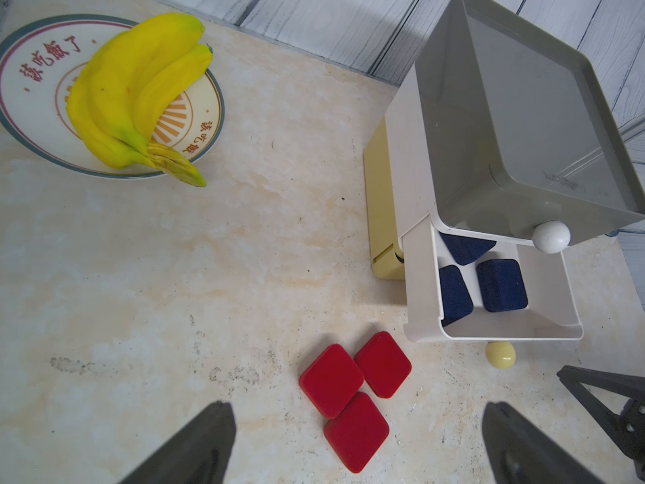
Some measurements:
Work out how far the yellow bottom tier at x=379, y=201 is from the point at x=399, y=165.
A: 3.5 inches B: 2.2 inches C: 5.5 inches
B: 2.2 inches
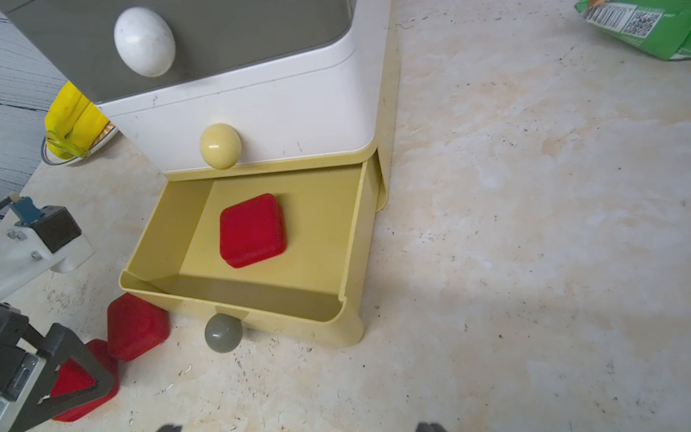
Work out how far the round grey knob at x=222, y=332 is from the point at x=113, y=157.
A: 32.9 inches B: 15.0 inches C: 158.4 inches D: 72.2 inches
B: 15.0 inches
